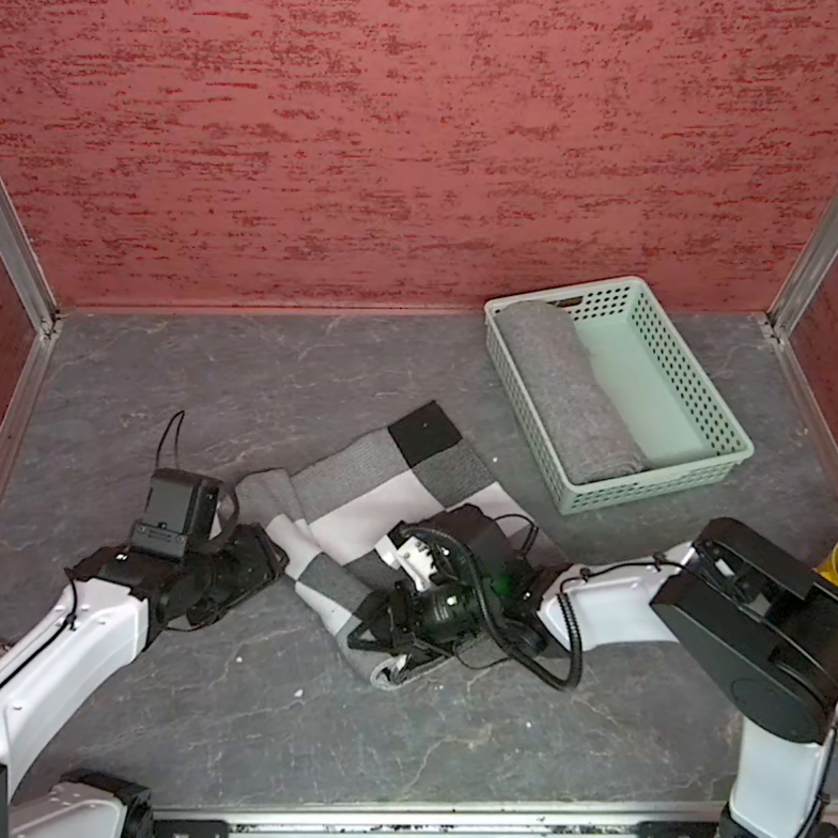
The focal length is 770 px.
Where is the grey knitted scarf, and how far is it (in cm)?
(547, 342), 108.8 cm
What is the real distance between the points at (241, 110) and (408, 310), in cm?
42.0
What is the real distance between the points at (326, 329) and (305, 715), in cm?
58.0
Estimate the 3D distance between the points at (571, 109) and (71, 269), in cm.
78.0
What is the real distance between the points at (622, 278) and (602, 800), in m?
0.72
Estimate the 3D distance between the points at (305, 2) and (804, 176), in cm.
71.6
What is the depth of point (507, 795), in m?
0.80
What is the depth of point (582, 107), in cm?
98.0
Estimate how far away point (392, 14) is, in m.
0.88
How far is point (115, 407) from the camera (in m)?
1.12
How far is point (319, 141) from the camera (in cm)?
101.6
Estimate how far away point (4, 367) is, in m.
1.16
